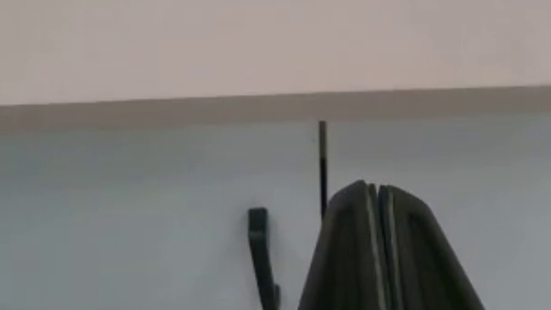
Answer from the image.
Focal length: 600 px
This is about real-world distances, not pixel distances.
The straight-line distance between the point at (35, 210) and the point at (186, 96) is 132 mm.
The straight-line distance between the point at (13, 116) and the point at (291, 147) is 137 mm.
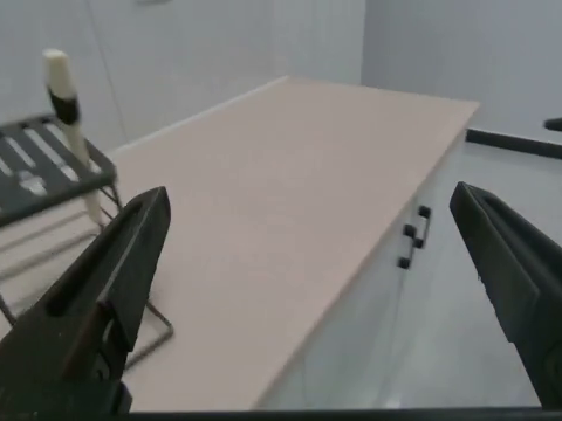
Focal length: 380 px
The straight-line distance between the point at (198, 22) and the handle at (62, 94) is 674 mm.
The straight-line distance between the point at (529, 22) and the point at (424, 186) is 1566 mm.
